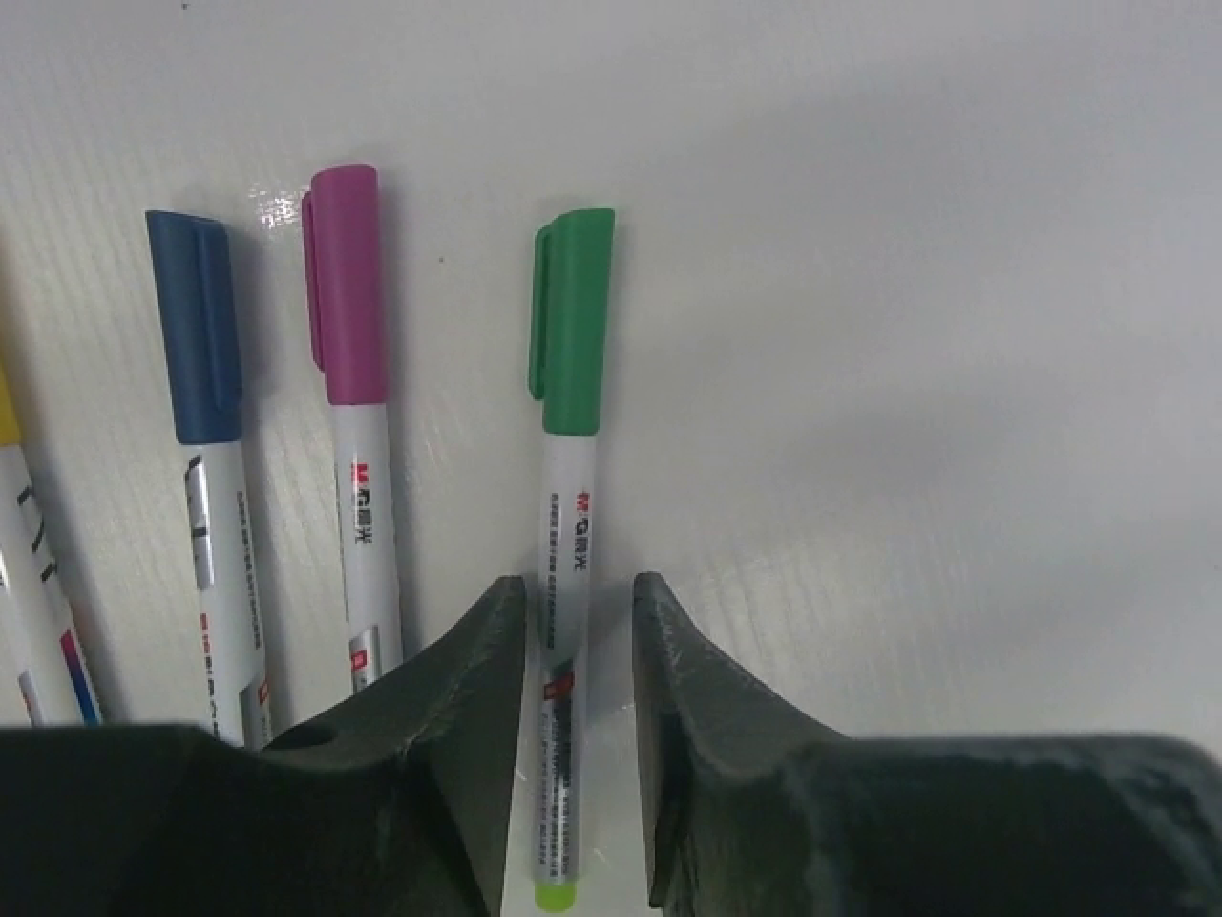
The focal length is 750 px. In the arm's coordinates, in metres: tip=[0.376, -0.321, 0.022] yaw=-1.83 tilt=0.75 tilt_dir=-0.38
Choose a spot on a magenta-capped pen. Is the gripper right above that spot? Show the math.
Magenta-capped pen: pixel (340, 199)
Going straight down, the gripper lands at: (579, 589)
Gap right in the image ≈ -0.042 m
Gap up in the image ≈ 0.073 m
Image right, in the arm's axes = (cos(yaw), sin(yaw)) = (cos(-1.83), sin(-1.83)) = (-0.256, -0.967)
Image up, in the arm's axes = (-sin(yaw), cos(yaw)) = (0.967, -0.256)
Move = gap right × image right + gap up × image up = -0.042 × (-0.256, -0.967) + 0.073 × (0.967, -0.256) = (0.081, 0.022) m
Target = tip + move = (0.376, -0.321) + (0.081, 0.022) = (0.457, -0.299) m
Length of the move = √(0.081² + 0.022²) = 0.084 m
Lined up (within 0.02 m)? 0.084 ≥ 0.02, so no
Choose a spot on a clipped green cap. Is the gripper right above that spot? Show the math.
Clipped green cap: pixel (569, 247)
Going straight down, the gripper lands at: (579, 589)
Gap right in the image ≈ -0.003 m
Gap up in the image ≈ 0.064 m
Image right, in the arm's axes = (cos(yaw), sin(yaw)) = (cos(-1.83), sin(-1.83)) = (-0.256, -0.967)
Image up, in the arm's axes = (-sin(yaw), cos(yaw)) = (0.967, -0.256)
Move = gap right × image right + gap up × image up = -0.003 × (-0.256, -0.967) + 0.064 × (0.967, -0.256) = (0.063, -0.013) m
Target = tip + move = (0.376, -0.321) + (0.063, -0.013) = (0.439, -0.334) m
Length of the move = √(0.063² + (-0.013)²) = 0.064 m
Lined up (within 0.02 m)? 0.064 ≥ 0.02, so no
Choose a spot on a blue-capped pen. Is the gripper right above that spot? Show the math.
Blue-capped pen: pixel (188, 247)
Going straight down, the gripper lands at: (579, 589)
Gap right in the image ≈ -0.068 m
Gap up in the image ≈ 0.064 m
Image right, in the arm's axes = (cos(yaw), sin(yaw)) = (cos(-1.83), sin(-1.83)) = (-0.256, -0.967)
Image up, in the arm's axes = (-sin(yaw), cos(yaw)) = (0.967, -0.256)
Move = gap right × image right + gap up × image up = -0.068 × (-0.256, -0.967) + 0.064 × (0.967, -0.256) = (0.079, 0.049) m
Target = tip + move = (0.376, -0.321) + (0.079, 0.049) = (0.455, -0.272) m
Length of the move = √(0.079² + 0.049²) = 0.093 m
Lined up (within 0.02 m)? 0.093 ≥ 0.02, so no
